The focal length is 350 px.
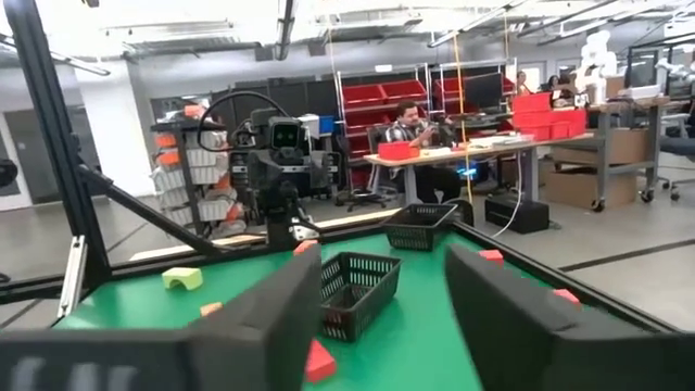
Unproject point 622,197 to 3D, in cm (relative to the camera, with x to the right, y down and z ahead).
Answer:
(257.8, 0.1, 327.7)

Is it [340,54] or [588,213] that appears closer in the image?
[588,213]

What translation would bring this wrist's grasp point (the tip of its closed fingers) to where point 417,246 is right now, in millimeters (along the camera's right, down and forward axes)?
(116, 73, 546)

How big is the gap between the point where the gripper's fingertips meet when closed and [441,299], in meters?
0.413

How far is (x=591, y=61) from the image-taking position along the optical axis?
306.8 cm

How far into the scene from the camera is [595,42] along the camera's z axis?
9.931 ft

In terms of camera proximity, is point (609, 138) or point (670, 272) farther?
point (609, 138)

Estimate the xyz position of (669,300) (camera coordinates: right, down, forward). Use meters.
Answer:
(1.659, 0.536, 1.803)

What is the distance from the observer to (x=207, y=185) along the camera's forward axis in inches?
113.72

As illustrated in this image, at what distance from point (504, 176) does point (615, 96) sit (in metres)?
1.363

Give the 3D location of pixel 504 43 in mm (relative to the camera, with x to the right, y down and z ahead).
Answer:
(2341, -2314, 5265)

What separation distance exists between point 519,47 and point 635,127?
2.499 m

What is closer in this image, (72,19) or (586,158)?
(586,158)

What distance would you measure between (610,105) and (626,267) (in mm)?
1584

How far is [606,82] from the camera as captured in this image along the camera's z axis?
10.012 ft

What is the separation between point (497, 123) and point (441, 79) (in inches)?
60.28

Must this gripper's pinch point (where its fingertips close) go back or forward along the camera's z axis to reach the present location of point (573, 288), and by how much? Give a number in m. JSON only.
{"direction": "forward", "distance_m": 0.337}

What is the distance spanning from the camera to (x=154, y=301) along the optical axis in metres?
0.579

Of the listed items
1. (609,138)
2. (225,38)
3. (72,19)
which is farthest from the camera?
(225,38)

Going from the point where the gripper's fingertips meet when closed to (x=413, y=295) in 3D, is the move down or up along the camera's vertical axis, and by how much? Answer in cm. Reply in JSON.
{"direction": "down", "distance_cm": 12.4}

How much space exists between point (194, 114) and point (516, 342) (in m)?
3.183

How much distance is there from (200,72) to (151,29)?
0.736 metres

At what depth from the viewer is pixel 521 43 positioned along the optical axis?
17.107ft

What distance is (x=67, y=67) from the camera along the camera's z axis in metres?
4.483

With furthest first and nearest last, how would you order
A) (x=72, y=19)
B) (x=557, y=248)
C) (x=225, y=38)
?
1. (x=225, y=38)
2. (x=72, y=19)
3. (x=557, y=248)

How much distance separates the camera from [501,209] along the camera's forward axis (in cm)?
323.6

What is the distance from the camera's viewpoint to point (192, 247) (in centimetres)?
70.7
